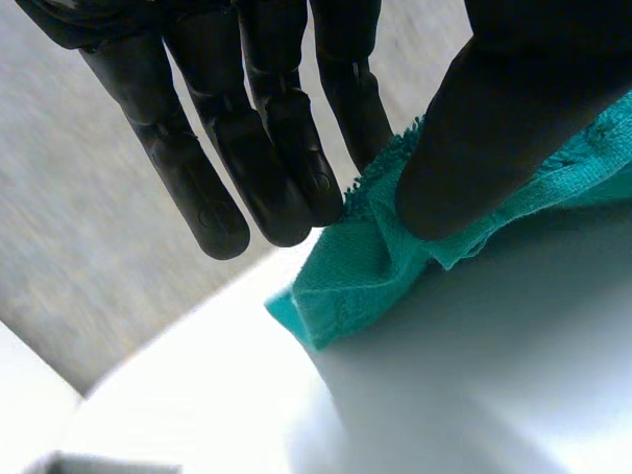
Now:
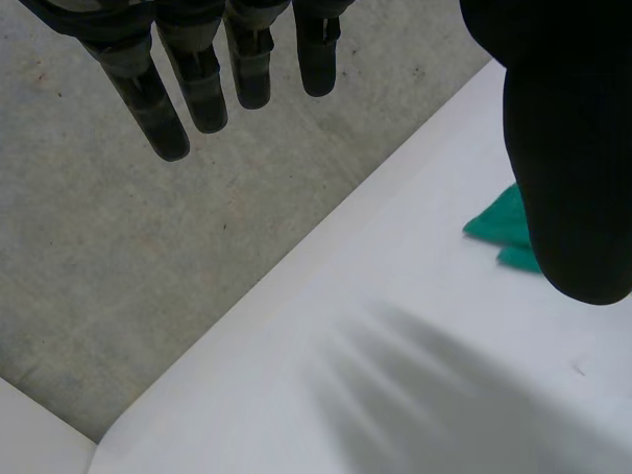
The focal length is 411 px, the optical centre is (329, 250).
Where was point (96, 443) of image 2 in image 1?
[82, 395]
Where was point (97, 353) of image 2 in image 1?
[96, 301]
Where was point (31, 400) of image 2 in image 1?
[21, 340]
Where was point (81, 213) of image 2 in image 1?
[99, 150]
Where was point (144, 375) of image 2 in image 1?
[142, 331]
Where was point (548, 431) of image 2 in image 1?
out of view
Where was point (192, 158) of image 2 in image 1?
hidden
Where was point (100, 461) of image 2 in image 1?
[86, 414]
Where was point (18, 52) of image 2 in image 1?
out of view
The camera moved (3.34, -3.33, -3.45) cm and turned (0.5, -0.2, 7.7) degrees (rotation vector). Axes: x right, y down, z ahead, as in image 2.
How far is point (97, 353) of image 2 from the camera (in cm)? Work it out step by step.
In image 1: (96, 301)
Lens distortion: small
With the camera's turn undone = (96, 301) rotated by (-0.5, 0.2, -7.7) degrees = (107, 335)
Parallax in y = 335 - 353 = -18 px
Pixels from centre = 335 - 250 = 85 px
Depth = (focal length × move down - pixels from centre × move ahead) / parallax = (411 × (-3.33) - 85 × (-3.45)) / (-18) = (-1368.63 - (-293.25)) / (-18) = -1075.38 / (-18) = 59.7 cm
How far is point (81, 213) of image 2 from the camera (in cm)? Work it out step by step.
In image 1: (99, 150)
Lens distortion: small
With the camera's turn undone = (99, 150) rotated by (-0.5, 0.2, -7.7) degrees = (90, 185)
Parallax in y = 185 - 213 = -28 px
Pixels from centre = 185 - 250 = -65 px
Depth = (focal length × move down - pixels from centre × move ahead) / parallax = (411 × (-3.33) - (-65) × (-3.45)) / (-28) = (-1368.63 - 224.25) / (-28) = -1592.88 / (-28) = 56.9 cm
